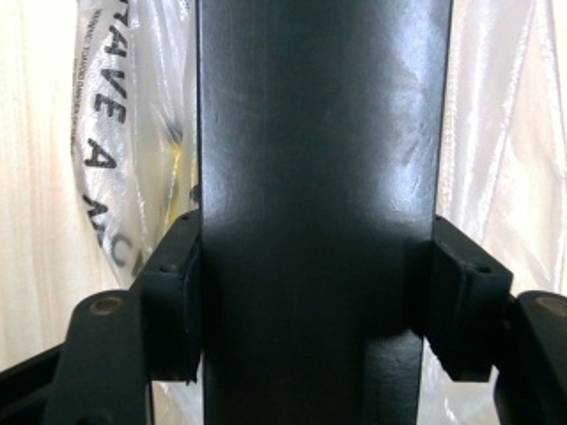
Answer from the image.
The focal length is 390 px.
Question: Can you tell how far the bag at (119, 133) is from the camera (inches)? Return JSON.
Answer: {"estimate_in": 7.1}

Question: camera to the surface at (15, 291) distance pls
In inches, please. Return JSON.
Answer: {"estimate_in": 8.2}

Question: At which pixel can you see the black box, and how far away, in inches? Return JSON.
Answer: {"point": [321, 177], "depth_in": 3.2}

